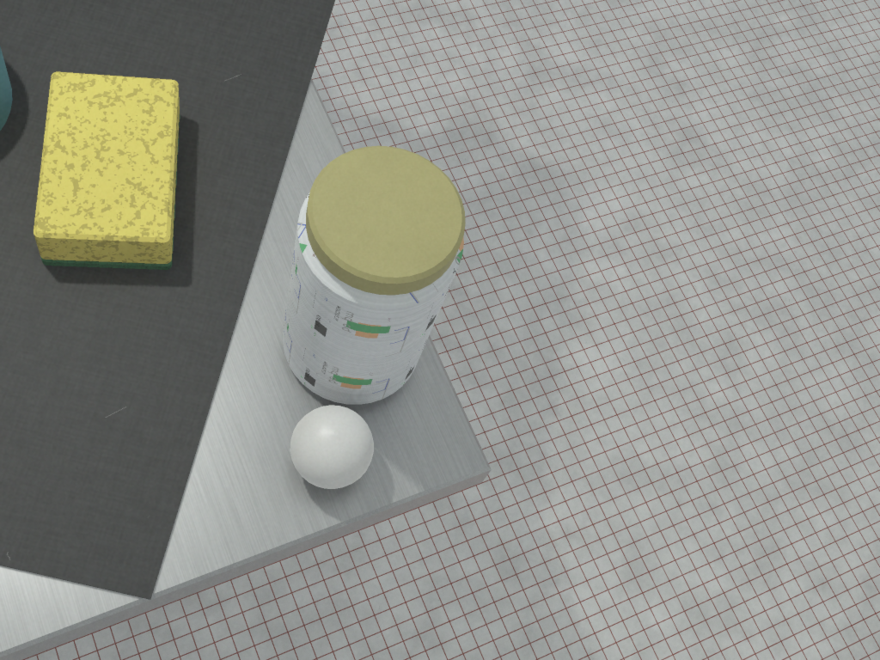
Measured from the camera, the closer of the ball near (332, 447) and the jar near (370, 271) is the jar.
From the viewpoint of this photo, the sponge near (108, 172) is 22.9 in away.
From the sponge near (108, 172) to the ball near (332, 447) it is 7.7 in.
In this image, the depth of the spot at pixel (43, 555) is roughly 20.7 in.
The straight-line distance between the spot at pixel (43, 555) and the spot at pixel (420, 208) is 9.9 in.
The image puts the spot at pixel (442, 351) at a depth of 60.2 in.
